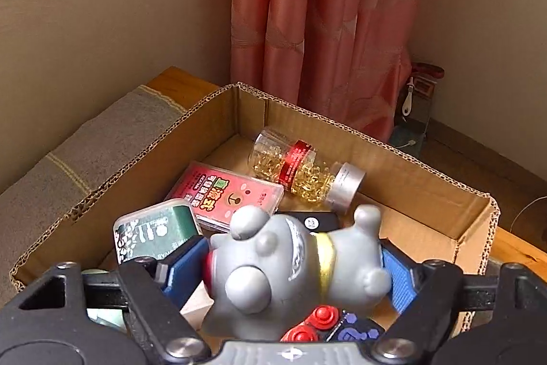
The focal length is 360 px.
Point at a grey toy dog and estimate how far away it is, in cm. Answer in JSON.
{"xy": [267, 272], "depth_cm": 11.1}
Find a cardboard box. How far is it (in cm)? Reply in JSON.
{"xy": [433, 216], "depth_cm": 28.8}
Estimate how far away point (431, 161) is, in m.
1.136
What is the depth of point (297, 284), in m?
0.111
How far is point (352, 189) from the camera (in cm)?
27.2
